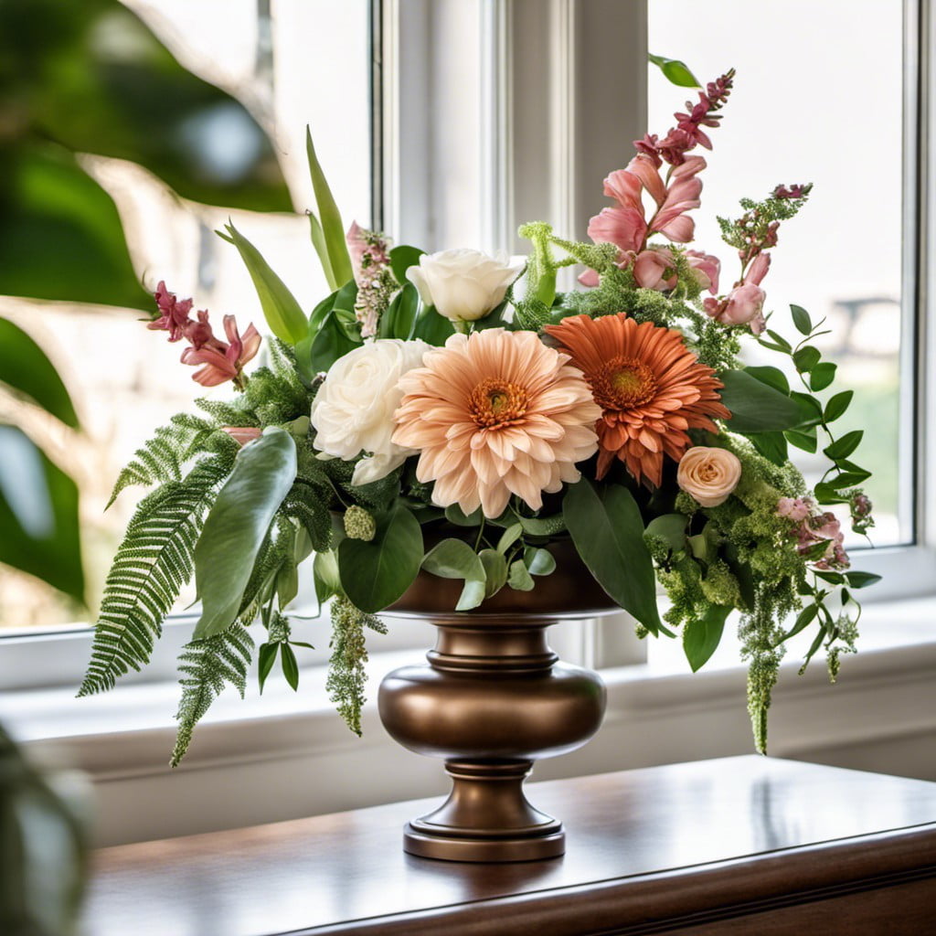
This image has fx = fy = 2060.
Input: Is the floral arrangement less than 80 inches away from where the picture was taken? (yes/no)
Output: Yes
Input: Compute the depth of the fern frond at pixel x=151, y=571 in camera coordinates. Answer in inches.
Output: 43.0 inches
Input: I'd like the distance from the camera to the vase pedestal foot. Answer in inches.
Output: 47.7 inches
